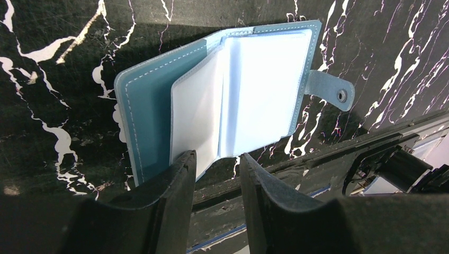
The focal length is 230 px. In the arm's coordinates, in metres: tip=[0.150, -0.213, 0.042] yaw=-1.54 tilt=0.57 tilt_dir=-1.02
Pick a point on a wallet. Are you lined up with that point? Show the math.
Wallet: pixel (209, 98)
Going straight down, the gripper lands at: (204, 140)
Offset right in the picture ≈ 0.007 m
Offset up in the picture ≈ 0.032 m
Picture right, in the arm's axes = (cos(yaw), sin(yaw)) = (cos(-1.54), sin(-1.54)) = (0.031, -1.000)
Picture up, in the arm's axes = (-sin(yaw), cos(yaw)) = (1.000, 0.031)
Move = offset right * picture right + offset up * picture up = 0.007 * (0.031, -1.000) + 0.032 * (1.000, 0.031) = (0.032, -0.006) m
Goal = tip + move = (0.150, -0.213) + (0.032, -0.006) = (0.182, -0.219) m
Distance to move = sqrt(0.032^2 + (-0.006)^2) = 0.033 m
Lined up (within 0.02 m)? 0.033 >= 0.02, so no
